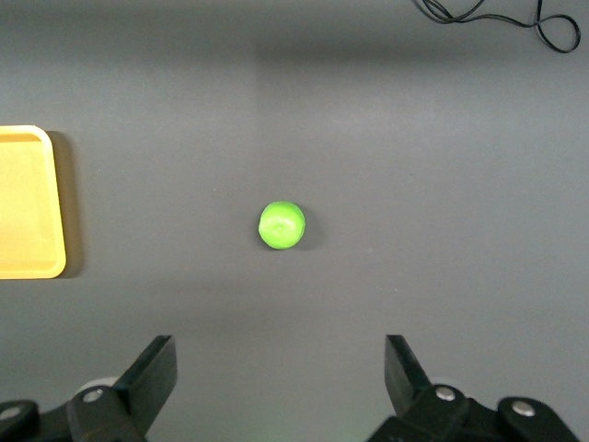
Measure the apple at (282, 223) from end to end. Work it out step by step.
Physical span ≈ 7.7 cm
Endpoints: (276, 248), (288, 202)
Span in the image = √((288 - 276)² + (248 - 202)²) = 48 px
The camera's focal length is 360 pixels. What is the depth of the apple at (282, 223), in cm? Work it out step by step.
Distance = focal length · physical span / span in the image = 360 · 7.7 / 48 = 57.8 cm
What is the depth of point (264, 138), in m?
0.609
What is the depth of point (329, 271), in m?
0.639
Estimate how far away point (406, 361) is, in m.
0.125
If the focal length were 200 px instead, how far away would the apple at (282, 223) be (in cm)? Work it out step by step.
Distance = focal length · physical span / span in the image = 200 · 7.7 / 48 = 32.1 cm
